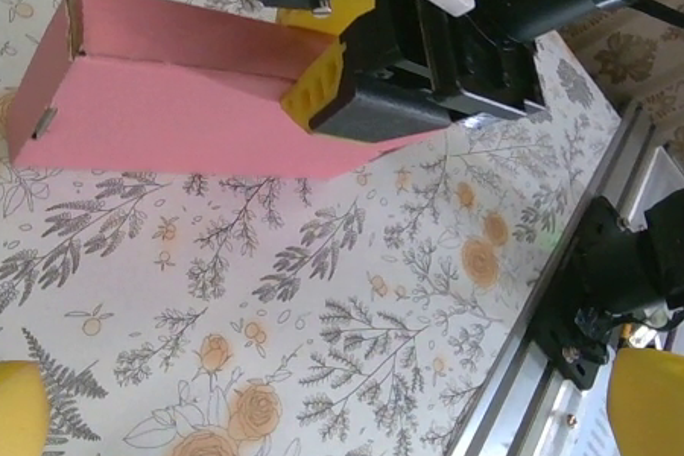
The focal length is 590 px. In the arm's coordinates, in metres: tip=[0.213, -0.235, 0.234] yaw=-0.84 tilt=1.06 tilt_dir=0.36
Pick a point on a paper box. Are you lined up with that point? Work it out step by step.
Paper box: pixel (140, 82)
Spot straight below the gripper: (49, 451)
Gap right in the image ~ -0.013 m (as if seen from straight overhead; perspective puts the point's pixel right of the landing spot)
Gap up in the image ~ 0.117 m
Image right, in the arm's axes = (cos(yaw), sin(yaw)) = (cos(-0.84), sin(-0.84)) = (0.667, -0.745)
Image up, in the arm's axes = (-sin(yaw), cos(yaw)) = (0.745, 0.667)
Move = gap right * image right + gap up * image up = -0.013 * (0.667, -0.745) + 0.117 * (0.745, 0.667) = (0.078, 0.088) m
Target = tip + move = (0.213, -0.235) + (0.078, 0.088) = (0.291, -0.147) m
Length of the move = sqrt(0.078**2 + 0.088**2) = 0.118 m
Lined up (within 0.02 m)? 0.118 >= 0.02, so no
